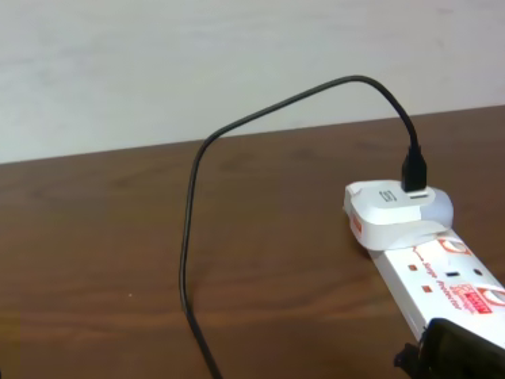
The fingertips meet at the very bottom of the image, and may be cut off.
Align with the black plug located at x=414, y=169: left or right?
right

Please report the distance between the fingertips and the white adapter block located at x=442, y=283. Give it in centimetres. A rough figure will do. Leave out the unit.
27

Quick one: depth of the black plug located at x=414, y=169? Give it in centimetres. A rough figure will do. Leave out the unit.
33

